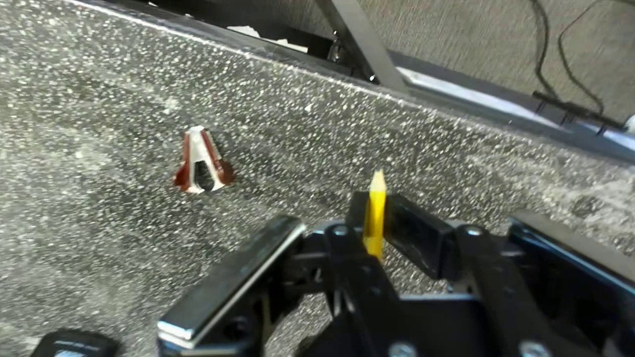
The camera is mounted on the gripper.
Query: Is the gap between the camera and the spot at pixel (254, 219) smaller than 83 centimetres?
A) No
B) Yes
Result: B)
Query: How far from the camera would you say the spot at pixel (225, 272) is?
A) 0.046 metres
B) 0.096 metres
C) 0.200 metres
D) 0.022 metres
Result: B)
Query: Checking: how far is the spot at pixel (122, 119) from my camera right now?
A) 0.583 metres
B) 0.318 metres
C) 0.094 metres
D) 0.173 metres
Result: B)
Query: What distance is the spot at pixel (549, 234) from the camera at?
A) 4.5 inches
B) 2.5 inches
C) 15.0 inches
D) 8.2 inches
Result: A)
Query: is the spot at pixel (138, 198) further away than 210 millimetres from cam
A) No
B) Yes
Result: B)
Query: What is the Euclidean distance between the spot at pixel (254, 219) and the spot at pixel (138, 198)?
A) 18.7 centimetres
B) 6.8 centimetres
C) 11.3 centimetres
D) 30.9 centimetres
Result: C)
